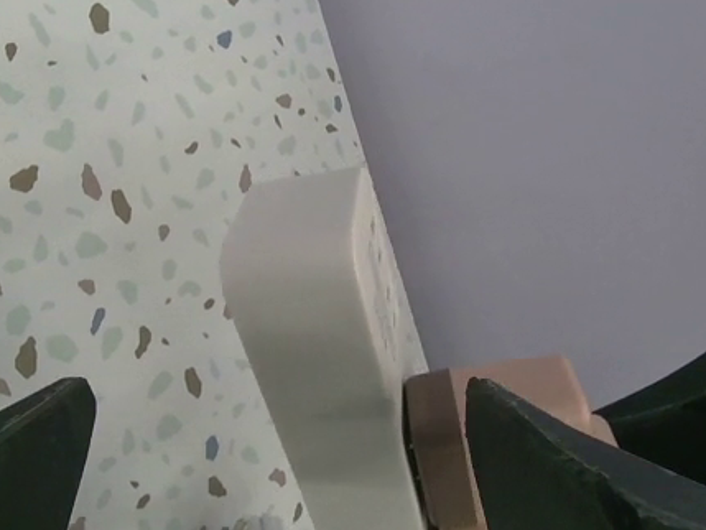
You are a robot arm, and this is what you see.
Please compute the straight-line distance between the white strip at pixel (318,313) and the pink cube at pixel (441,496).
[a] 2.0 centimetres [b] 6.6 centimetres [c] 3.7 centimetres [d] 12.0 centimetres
[b]
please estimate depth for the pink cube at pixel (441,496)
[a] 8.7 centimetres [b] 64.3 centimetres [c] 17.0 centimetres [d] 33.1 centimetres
[c]
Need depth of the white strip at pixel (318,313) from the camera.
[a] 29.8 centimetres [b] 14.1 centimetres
[b]
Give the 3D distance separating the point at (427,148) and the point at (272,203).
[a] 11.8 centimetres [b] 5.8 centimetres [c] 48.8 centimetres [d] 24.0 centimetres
[c]
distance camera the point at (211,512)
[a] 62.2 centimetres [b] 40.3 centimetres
[b]
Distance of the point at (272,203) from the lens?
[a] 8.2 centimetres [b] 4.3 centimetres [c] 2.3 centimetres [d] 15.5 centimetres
[d]
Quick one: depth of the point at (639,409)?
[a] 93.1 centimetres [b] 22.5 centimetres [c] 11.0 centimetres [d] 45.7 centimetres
[b]
